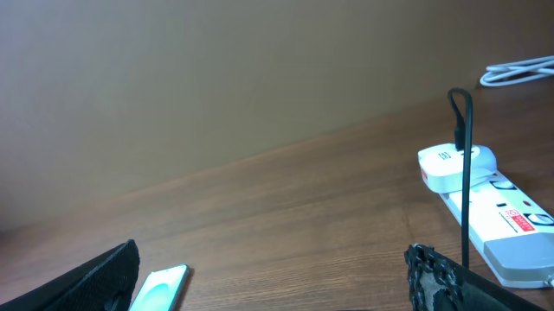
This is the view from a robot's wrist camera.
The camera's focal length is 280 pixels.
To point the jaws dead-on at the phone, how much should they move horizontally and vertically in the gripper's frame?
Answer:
15.0 cm to the left, then 24.1 cm down
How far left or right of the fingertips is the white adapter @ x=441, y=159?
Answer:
18.5 cm to the right
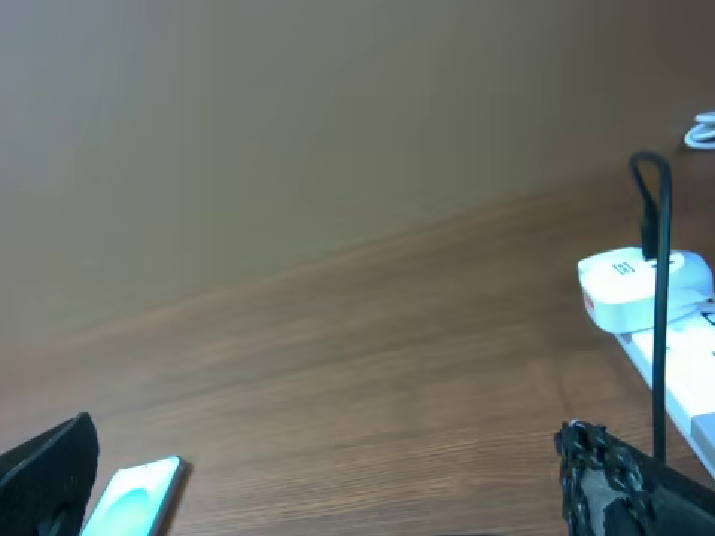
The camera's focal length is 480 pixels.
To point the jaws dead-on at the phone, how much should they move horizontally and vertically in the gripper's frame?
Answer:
14.9 cm to the left, then 24.1 cm down
